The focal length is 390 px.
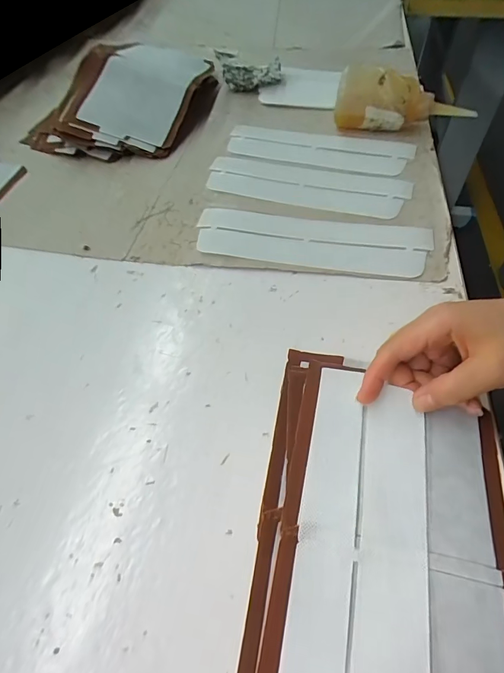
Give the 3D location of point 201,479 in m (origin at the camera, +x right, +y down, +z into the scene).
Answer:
(-0.033, 0.092, 0.251)

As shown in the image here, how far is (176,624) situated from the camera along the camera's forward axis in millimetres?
206

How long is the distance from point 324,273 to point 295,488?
192 millimetres

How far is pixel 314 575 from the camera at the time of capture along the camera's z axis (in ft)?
0.681

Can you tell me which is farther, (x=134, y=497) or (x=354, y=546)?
(x=134, y=497)

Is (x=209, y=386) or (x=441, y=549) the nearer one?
(x=441, y=549)

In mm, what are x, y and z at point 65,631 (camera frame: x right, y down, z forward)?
(-98, 155, 205)

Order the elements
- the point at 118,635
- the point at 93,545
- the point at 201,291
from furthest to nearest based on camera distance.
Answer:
the point at 201,291 → the point at 93,545 → the point at 118,635

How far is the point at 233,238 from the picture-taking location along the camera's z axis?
38.8 cm

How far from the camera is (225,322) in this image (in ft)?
1.070

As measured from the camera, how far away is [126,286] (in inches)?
13.96

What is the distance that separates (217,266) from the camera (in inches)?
14.42

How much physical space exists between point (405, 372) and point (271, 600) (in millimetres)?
160

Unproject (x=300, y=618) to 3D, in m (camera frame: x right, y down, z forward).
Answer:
(0.025, 0.143, 0.199)

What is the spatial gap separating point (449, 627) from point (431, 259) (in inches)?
10.82

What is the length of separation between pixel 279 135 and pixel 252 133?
35 mm

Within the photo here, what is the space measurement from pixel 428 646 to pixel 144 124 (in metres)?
0.559

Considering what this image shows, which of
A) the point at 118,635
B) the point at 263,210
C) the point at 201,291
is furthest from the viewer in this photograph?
the point at 263,210

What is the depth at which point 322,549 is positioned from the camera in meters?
0.214

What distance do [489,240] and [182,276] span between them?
160.9 cm

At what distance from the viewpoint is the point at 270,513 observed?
23.0 cm

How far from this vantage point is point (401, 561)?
0.685 ft

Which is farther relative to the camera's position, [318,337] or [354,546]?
[318,337]
